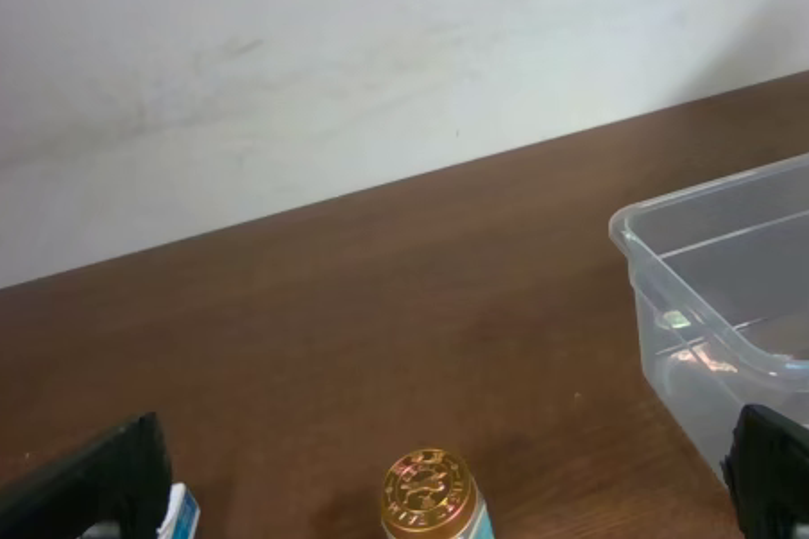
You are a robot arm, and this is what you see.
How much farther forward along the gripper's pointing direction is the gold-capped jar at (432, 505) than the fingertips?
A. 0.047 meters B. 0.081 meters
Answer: B
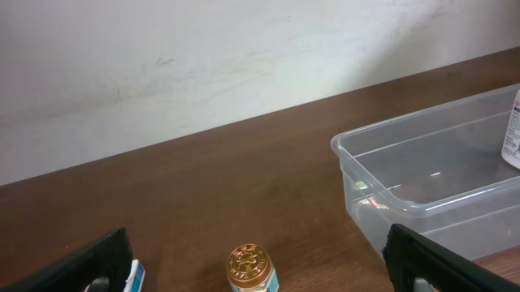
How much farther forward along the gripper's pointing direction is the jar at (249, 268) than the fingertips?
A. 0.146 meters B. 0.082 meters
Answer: B
